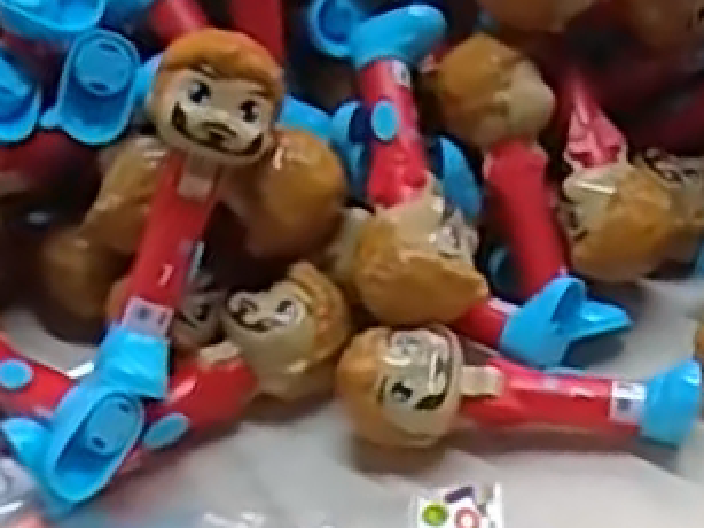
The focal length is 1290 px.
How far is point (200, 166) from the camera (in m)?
0.420
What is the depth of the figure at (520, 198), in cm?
49.1
